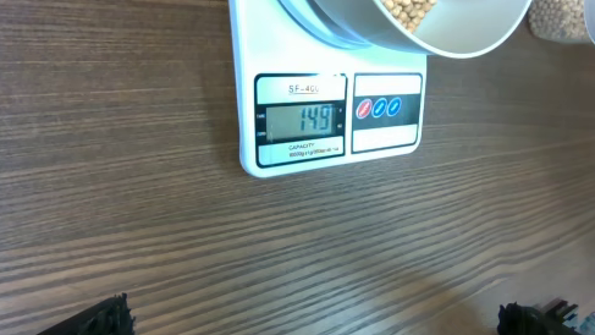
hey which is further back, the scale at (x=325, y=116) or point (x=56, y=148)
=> The scale at (x=325, y=116) lies farther out.
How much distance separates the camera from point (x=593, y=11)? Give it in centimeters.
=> The camera is 33.7 cm from point (x=593, y=11).
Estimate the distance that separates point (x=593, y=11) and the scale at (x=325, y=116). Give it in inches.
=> Roughly 11.0 in.
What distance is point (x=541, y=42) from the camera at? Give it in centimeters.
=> About 41.8 cm.
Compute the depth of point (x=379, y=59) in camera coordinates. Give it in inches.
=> That's 10.6 in.
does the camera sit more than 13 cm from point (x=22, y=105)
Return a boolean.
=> true
